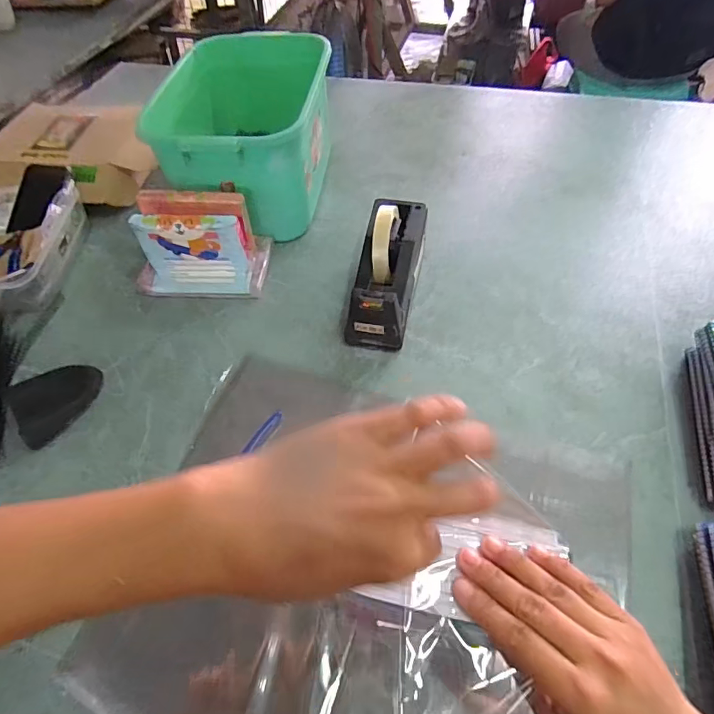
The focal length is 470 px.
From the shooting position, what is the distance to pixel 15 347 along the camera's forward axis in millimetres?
692

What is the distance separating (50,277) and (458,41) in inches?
88.21

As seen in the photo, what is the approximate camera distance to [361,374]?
0.618m

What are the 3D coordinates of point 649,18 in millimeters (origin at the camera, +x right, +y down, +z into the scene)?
(941, -1088, 1524)

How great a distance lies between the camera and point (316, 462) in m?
0.199

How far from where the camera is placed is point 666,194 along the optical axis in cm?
79.7

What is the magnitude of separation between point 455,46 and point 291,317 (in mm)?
2180

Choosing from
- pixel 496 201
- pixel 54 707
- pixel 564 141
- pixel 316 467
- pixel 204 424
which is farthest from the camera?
pixel 564 141

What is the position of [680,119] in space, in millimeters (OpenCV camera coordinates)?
(652, -479, 956)

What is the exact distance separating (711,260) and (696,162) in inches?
10.87

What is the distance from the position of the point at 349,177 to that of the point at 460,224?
0.239m

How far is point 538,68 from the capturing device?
2352 mm

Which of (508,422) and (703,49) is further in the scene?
(703,49)

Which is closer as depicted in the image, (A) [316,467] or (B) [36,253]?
(A) [316,467]

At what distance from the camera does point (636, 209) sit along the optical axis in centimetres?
77.8

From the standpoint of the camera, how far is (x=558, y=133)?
969mm

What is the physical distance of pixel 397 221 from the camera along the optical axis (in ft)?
2.065

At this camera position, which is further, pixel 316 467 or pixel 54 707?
pixel 54 707

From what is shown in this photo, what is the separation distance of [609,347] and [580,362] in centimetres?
4.8

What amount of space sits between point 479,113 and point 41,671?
112.4 centimetres

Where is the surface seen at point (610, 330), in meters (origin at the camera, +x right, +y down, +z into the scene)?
(0.340, -0.036, 0.636)

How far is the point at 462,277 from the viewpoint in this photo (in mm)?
706

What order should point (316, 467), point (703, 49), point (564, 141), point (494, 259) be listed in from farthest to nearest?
point (703, 49), point (564, 141), point (494, 259), point (316, 467)
